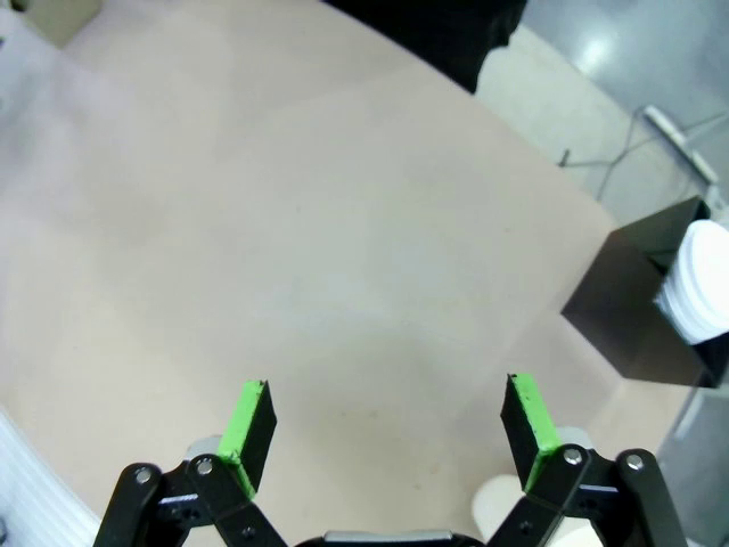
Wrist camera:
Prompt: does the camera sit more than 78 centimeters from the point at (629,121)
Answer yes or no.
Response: yes

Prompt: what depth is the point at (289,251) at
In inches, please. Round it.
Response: Looks like 14 inches.

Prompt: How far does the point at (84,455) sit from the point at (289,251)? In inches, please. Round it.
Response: Looks like 12 inches.

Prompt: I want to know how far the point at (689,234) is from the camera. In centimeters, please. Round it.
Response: About 25 centimeters from the camera.

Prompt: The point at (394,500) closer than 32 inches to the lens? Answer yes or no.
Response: yes

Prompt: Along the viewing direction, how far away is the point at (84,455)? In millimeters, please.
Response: Maybe 334 millimeters.

